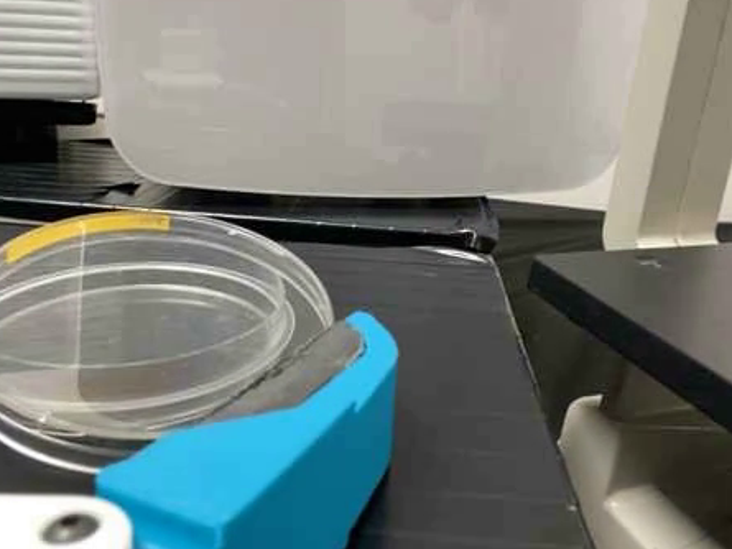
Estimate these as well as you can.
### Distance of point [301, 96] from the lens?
300 mm

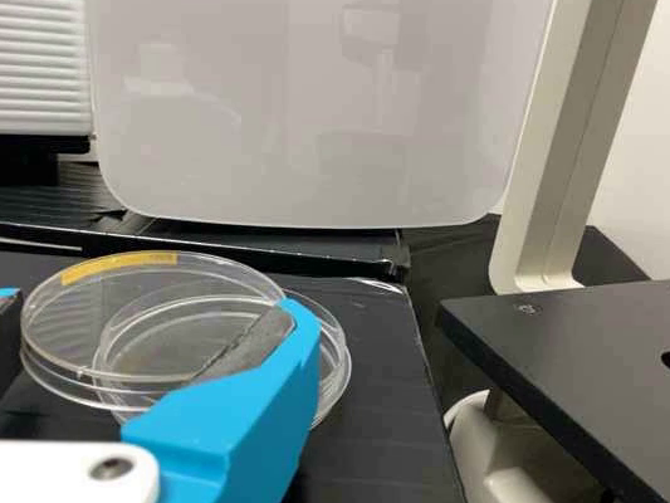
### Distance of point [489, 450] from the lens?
272 mm

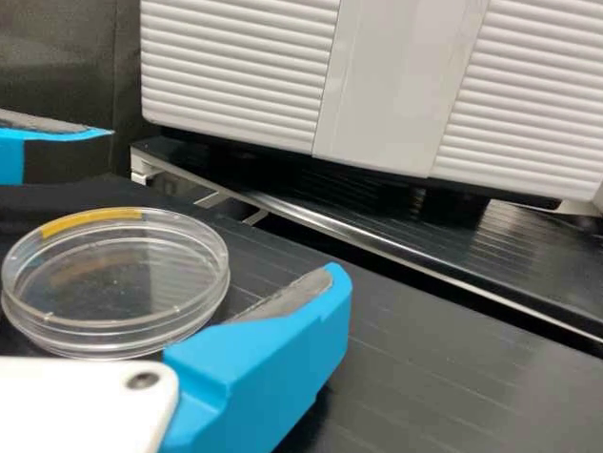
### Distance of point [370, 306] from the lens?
180 mm

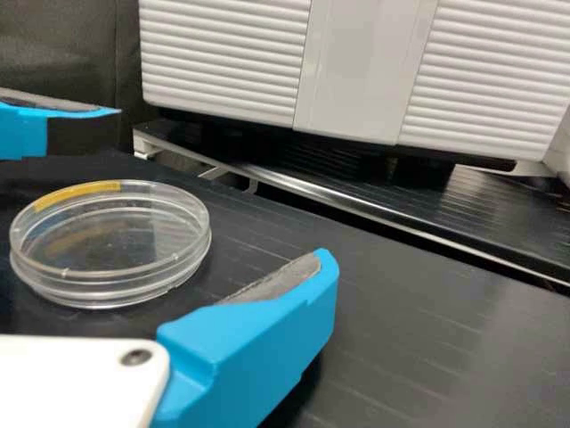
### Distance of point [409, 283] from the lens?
179 mm

